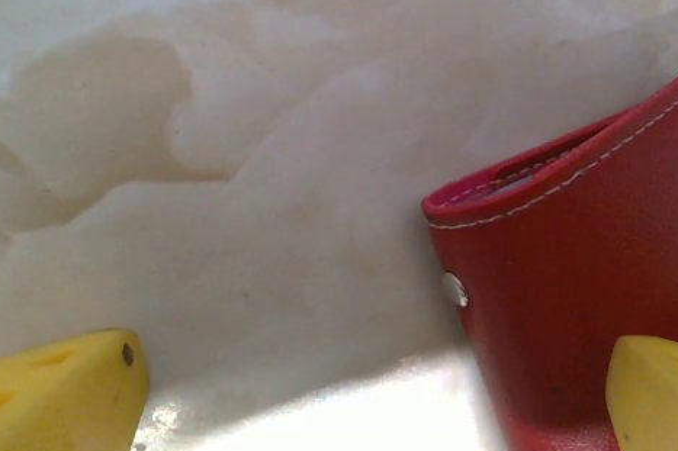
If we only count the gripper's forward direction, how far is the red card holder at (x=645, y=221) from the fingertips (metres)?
approx. 0.016 metres

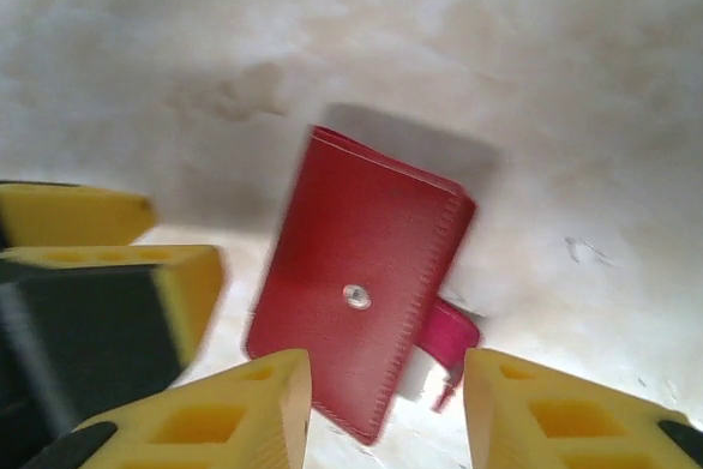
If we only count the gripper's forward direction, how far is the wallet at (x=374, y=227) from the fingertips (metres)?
approx. 0.079 metres

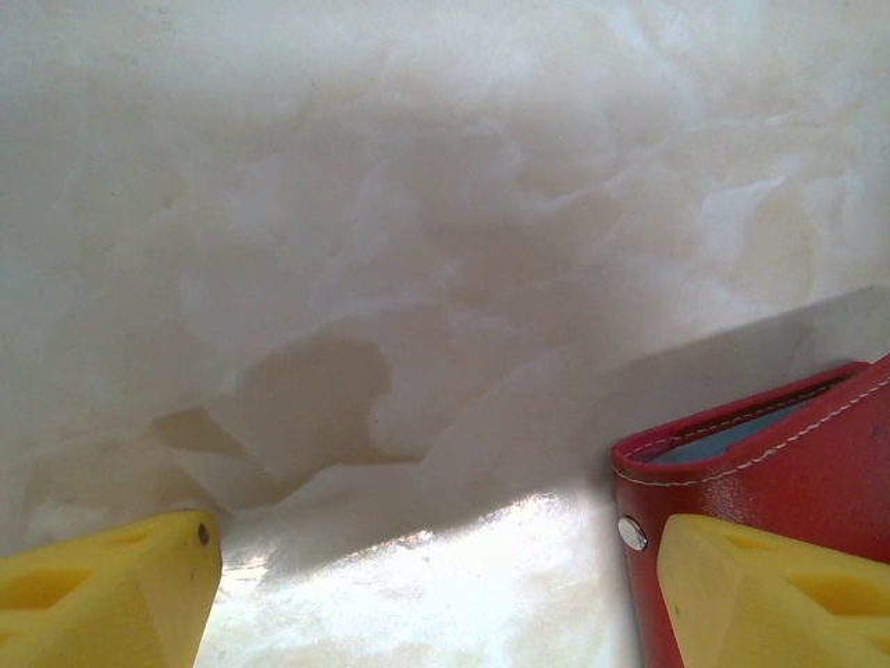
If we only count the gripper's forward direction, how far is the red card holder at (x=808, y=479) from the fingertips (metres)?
approx. 0.011 metres

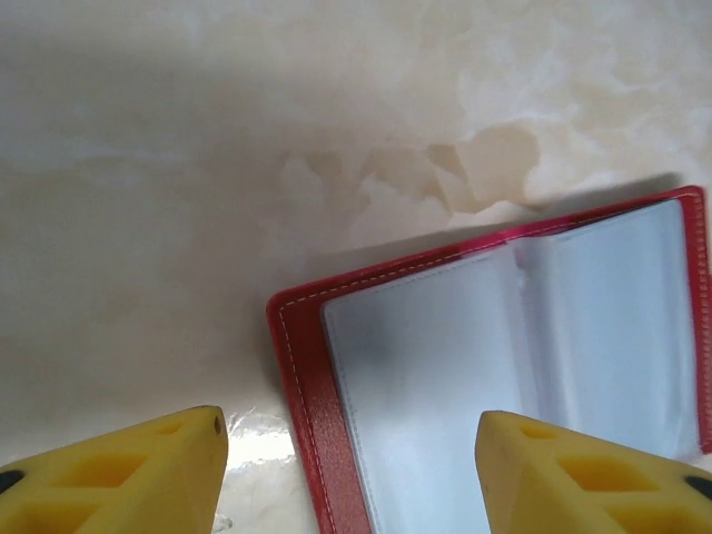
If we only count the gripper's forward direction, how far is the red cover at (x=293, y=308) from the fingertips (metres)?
approx. 0.030 metres

